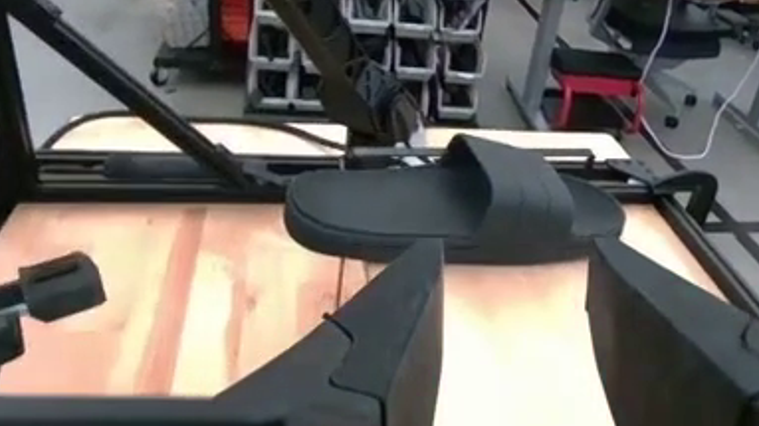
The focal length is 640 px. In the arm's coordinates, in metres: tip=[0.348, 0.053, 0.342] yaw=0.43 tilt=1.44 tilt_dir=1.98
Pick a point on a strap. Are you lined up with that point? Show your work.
Strap: pixel (530, 209)
Spot straight below the gripper: below the picture
Gap right in the picture ≈ 0.059 m
Gap up in the picture ≈ 0.269 m
Picture right, in the arm's axes = (cos(yaw), sin(yaw)) = (cos(0.43), sin(0.43)) = (0.909, 0.417)
Picture up, in the arm's axes = (-sin(yaw), cos(yaw)) = (-0.417, 0.909)
Move = gap right × picture right + gap up × picture up = 0.059 × (0.909, 0.417) + 0.269 × (-0.417, 0.909) = (-0.059, 0.269) m
Target = tip + move = (0.348, 0.053) + (-0.059, 0.269) = (0.289, 0.322) m
Distance to move = √((-0.059)² + 0.269²) = 0.275 m
Lined up (within 0.02 m)? 0.275 ≥ 0.02, so no
